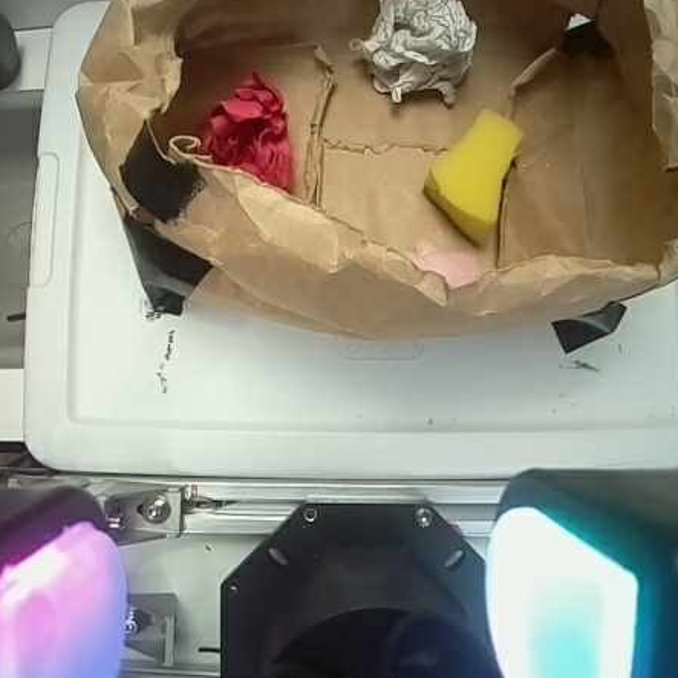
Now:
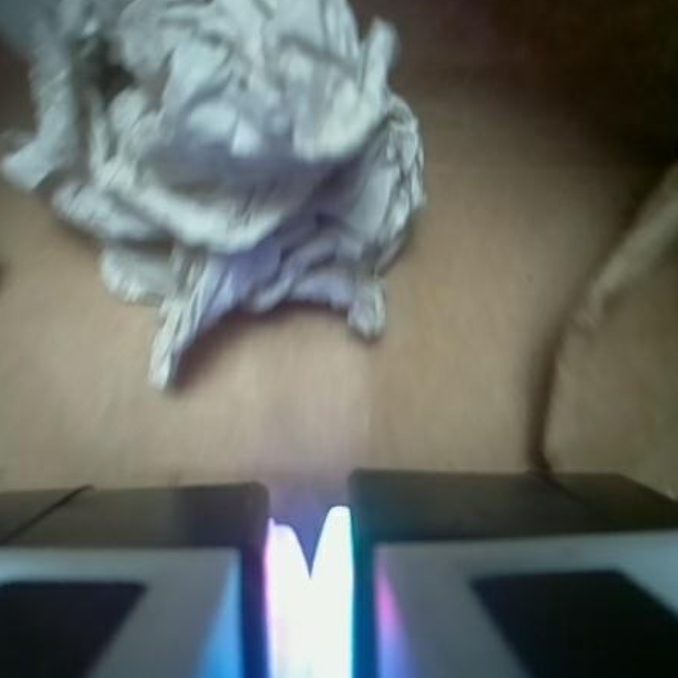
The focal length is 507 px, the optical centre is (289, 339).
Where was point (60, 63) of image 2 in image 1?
[382, 21]
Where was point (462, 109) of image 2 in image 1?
[485, 38]
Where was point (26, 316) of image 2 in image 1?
[347, 96]
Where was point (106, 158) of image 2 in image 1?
[395, 45]
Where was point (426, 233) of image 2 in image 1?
[470, 77]
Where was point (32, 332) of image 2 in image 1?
[349, 101]
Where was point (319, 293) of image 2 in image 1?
[439, 88]
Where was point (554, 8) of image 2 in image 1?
[515, 5]
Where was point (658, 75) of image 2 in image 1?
[553, 26]
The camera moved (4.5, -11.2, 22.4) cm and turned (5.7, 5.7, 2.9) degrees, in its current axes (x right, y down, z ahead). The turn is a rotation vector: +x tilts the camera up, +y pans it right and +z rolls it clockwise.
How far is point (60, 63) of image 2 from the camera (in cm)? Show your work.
Match in image 1: (382, 21)
Lens distortion: too large to triangulate
Estimated depth: about 6.3 cm
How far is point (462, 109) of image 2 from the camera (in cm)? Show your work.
Match in image 1: (485, 38)
Lens distortion: too large to triangulate
Estimated depth: about 10.1 cm
